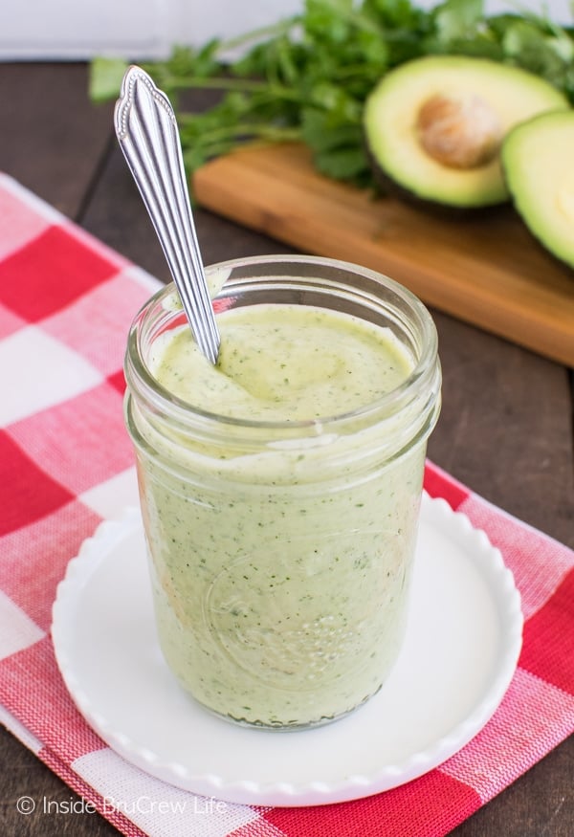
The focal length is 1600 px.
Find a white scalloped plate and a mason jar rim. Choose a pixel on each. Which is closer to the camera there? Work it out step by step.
White scalloped plate: at (308, 759), depth ≈ 38.9 cm
Mason jar rim: at (288, 426), depth ≈ 34.4 cm
Comparison: 34.4 < 38.9
Closer: mason jar rim
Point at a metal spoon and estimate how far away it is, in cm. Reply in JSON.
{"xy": [165, 195], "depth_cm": 37.0}
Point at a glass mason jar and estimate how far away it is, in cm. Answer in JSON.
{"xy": [282, 512], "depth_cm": 35.9}
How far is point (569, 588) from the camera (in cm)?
44.5
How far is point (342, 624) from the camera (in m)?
0.386
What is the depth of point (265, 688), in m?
0.392
